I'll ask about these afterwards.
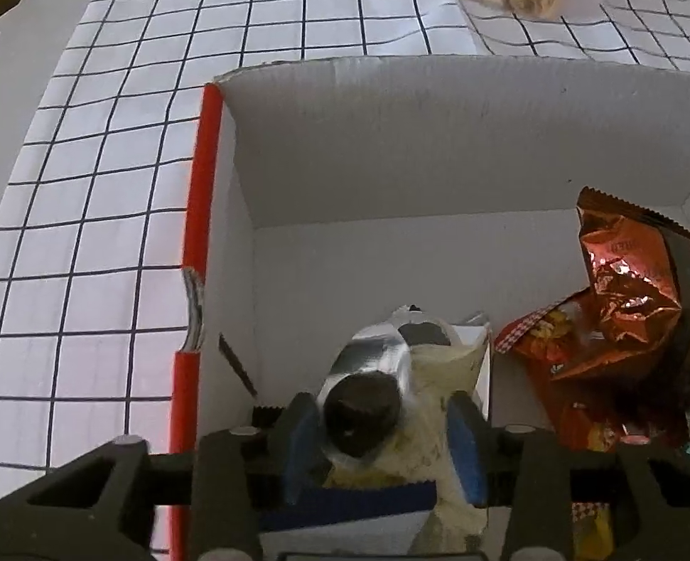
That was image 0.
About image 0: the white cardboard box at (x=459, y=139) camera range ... 24.2 centimetres
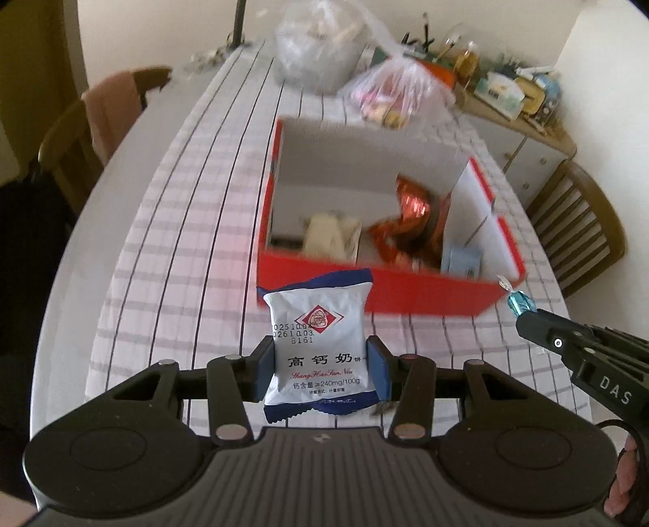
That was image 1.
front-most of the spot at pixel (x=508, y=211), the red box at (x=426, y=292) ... the red box at (x=426, y=292)
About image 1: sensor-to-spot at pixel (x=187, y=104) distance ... 51.1 centimetres
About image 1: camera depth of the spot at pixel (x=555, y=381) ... 31.8 centimetres
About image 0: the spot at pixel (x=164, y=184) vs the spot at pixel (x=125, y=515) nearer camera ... the spot at pixel (x=125, y=515)
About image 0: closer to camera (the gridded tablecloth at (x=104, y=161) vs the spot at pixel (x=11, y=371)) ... the spot at pixel (x=11, y=371)
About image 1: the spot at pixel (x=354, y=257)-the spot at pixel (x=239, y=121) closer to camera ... the spot at pixel (x=354, y=257)
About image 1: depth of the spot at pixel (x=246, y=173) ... 41.8 centimetres
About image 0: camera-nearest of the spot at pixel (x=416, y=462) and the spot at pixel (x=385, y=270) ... the spot at pixel (x=416, y=462)
